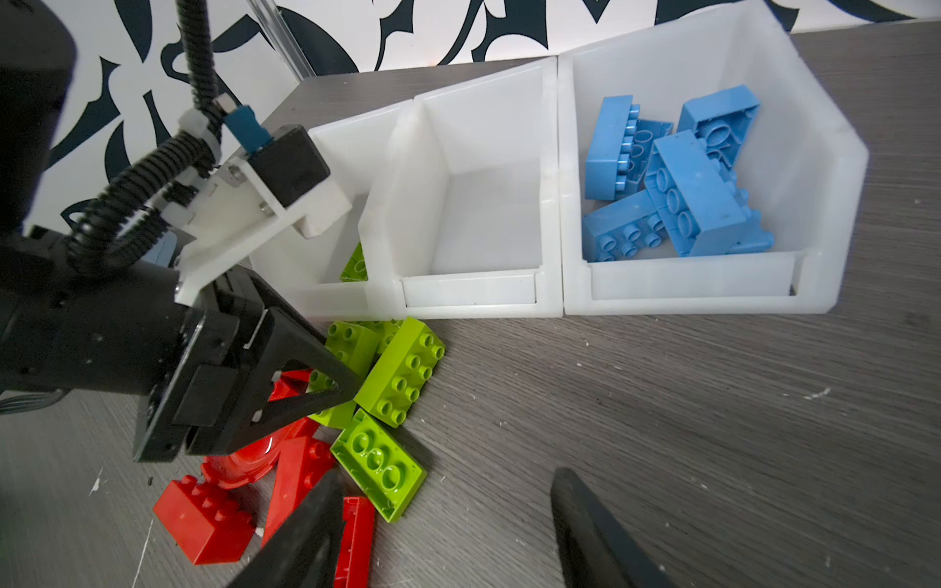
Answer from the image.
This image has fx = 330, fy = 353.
Operator: Spin the picture half a turn in its own plane. Which side of the lime green lego @ <383, 470> is the blue brick @ <615, 127> on then, left or right?
Robot: left
Operator: Which sideways nudge to the lime green lego @ <383, 470> is the risky one with the blue brick @ <615, 127> nearby, left or right from the camera's view?
Robot: right
Operator: In OpenGL-style texture coordinates with v = 0 at the bottom of the image, which has the smaller v, the blue brick @ <615, 127> or the lime green lego @ <383, 470>?
Robot: the lime green lego
